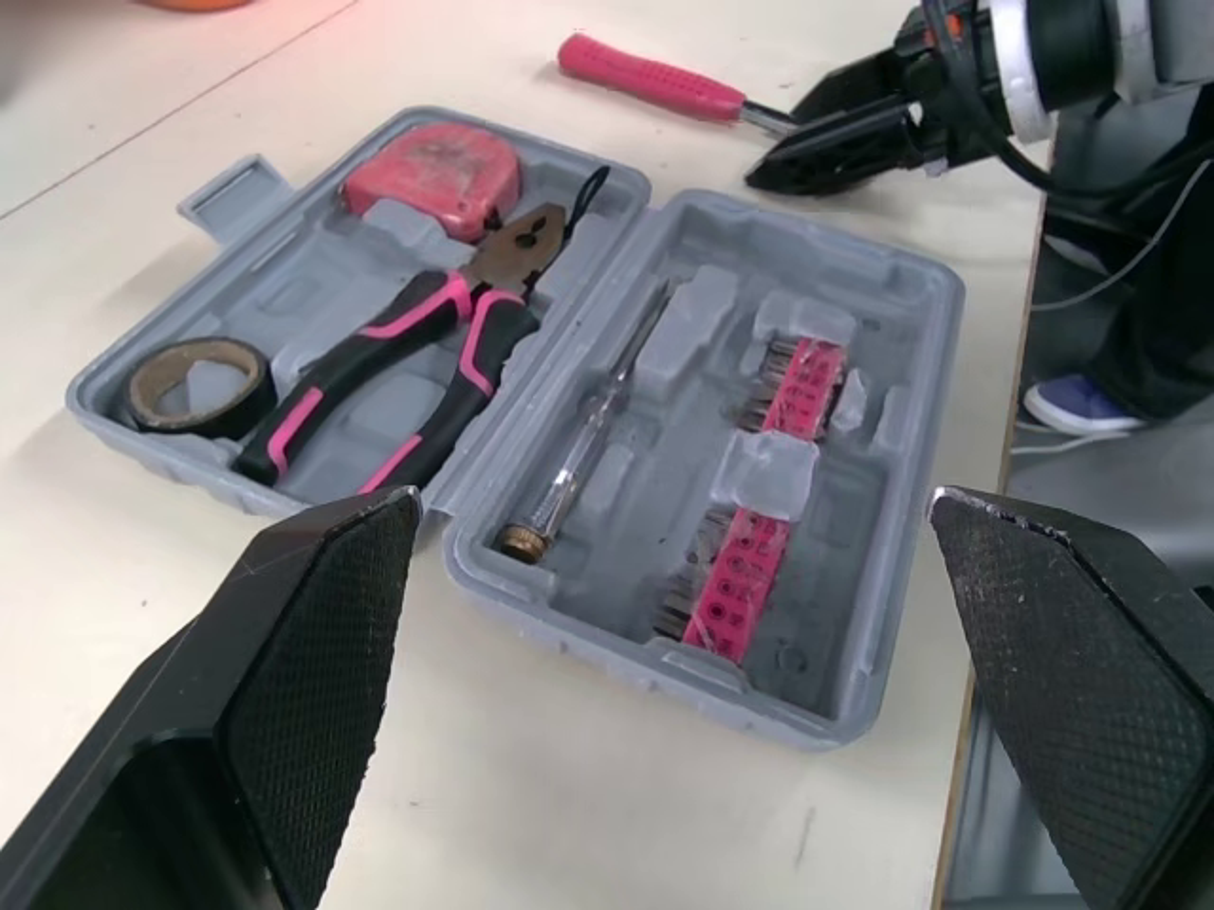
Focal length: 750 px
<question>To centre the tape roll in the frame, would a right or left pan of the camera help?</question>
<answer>Left</answer>
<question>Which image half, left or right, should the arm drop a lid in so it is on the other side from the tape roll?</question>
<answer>Right</answer>
